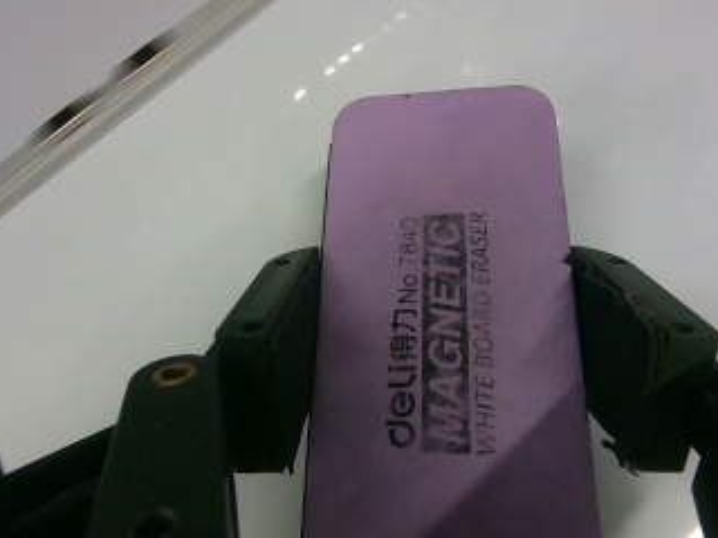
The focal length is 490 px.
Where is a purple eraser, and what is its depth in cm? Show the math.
Location: (452, 449)
Edge pixels: (321, 312), (573, 312)
Span in the image = 573 - 321 = 252 px
Physical span: about 4.4 cm
Depth = focal length * physical span / span in the image = 490 * 4.4 / 252 = 8.6 cm
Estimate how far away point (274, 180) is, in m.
0.145
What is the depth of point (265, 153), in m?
0.149
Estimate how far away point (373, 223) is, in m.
0.094
